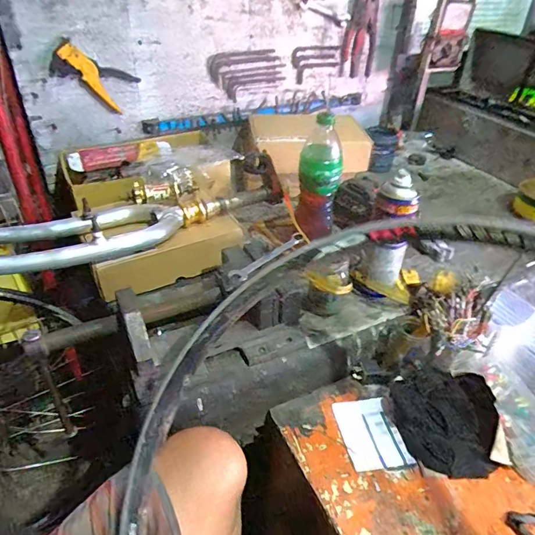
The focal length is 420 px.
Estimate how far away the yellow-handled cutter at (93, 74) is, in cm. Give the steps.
Edges: (61, 39), (139, 83)
Real span parallel to the image plane ≈ 18.9 cm
Span in pixels = √((139 - 61)² + (83 - 39)²) = 90 px
Distance = focal length · real span / span in pixels = 420 · 18.9 / 90 = 88.2 cm
